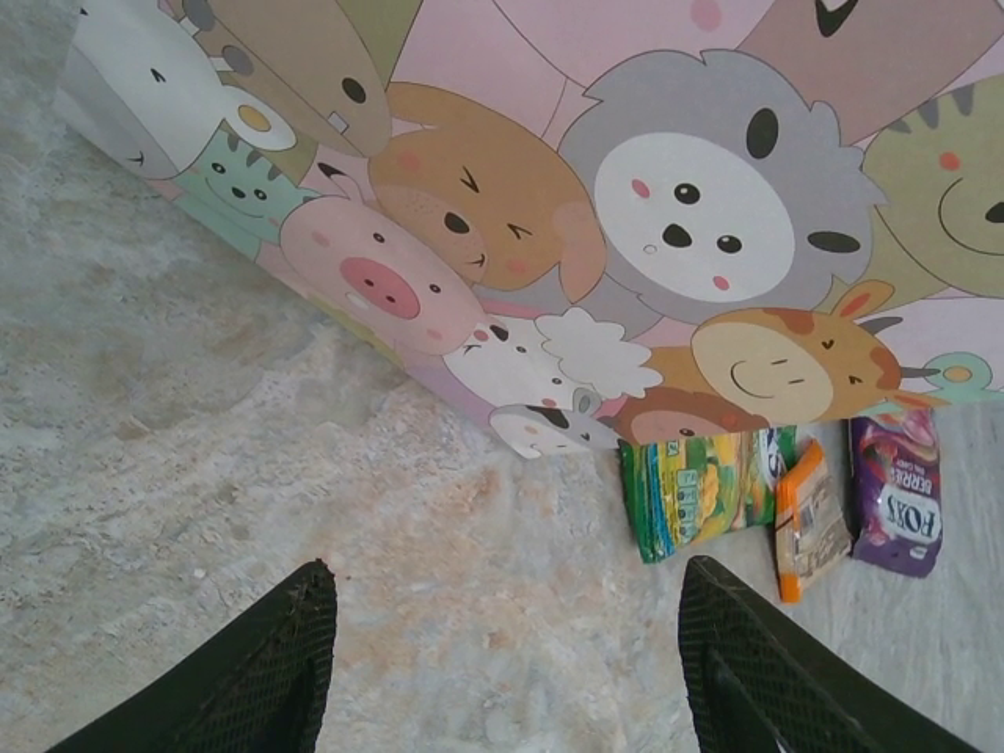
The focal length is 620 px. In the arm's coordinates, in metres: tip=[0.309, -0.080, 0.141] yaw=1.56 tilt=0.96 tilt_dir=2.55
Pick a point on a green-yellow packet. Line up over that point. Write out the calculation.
Green-yellow packet: at (698, 491)
Spot straight below the gripper: (251, 572)
Error right in the image ≈ 0.200 m
Error up in the image ≈ 0.034 m
Image right, in the arm's axes = (cos(yaw), sin(yaw)) = (cos(1.56), sin(1.56)) = (0.011, 1.000)
Image up, in the arm's axes = (-sin(yaw), cos(yaw)) = (-1.000, 0.011)
Move = error right × image right + error up × image up = 0.200 × (0.011, 1.000) + 0.034 × (-1.000, 0.011) = (-0.032, 0.200) m
New position = tip + move = (0.309, -0.080) + (-0.032, 0.200) = (0.277, 0.120) m
Length of the move = √((-0.032)² + 0.200²) = 0.203 m
Lined up before moving (within 0.02 m)? 0.203 ≥ 0.02, so no
